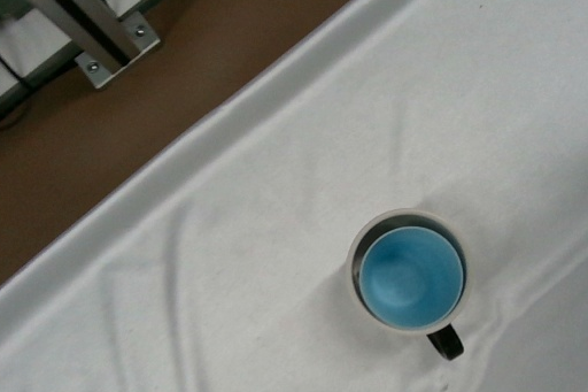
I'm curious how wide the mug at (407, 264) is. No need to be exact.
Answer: Looks like 86 mm.
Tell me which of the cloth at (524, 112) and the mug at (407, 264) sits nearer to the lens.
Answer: The mug is in front.
